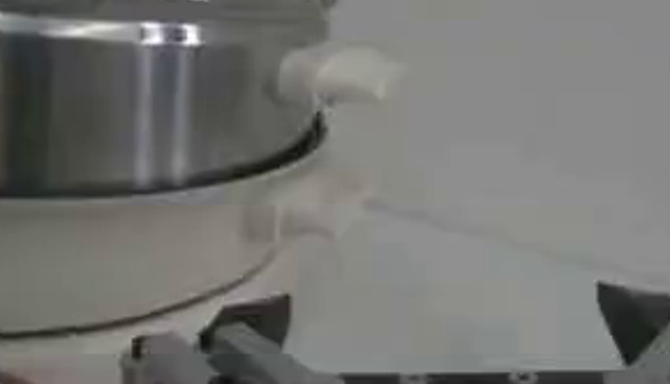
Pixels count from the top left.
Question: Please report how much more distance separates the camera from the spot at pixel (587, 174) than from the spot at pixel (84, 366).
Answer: 33.2 centimetres

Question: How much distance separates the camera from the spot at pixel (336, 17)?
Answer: 68.6 centimetres

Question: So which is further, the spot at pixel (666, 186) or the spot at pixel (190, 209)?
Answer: the spot at pixel (666, 186)

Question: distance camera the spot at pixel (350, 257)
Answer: 60.8 centimetres

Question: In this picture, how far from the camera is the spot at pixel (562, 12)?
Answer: 60.4 centimetres

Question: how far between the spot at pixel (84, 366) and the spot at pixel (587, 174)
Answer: 46.2 centimetres

